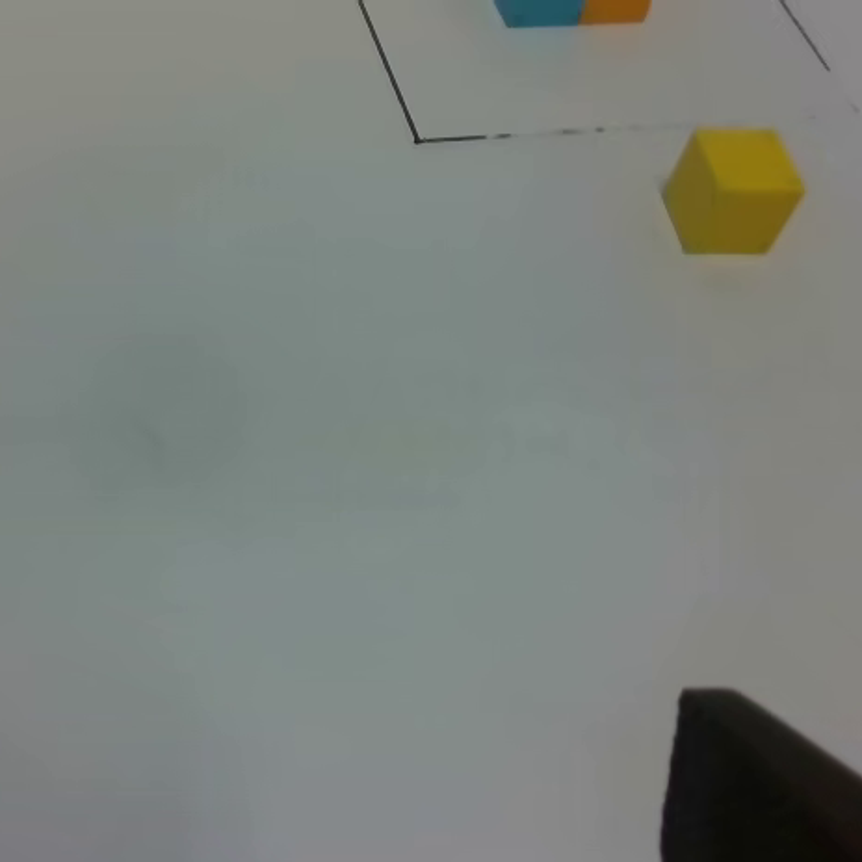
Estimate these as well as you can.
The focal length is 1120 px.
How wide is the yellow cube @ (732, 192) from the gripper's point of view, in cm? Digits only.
5.9
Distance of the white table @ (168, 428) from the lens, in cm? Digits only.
41.3
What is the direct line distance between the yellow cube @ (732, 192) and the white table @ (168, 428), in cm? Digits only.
26.1
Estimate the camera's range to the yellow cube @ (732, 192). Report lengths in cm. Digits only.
48.0
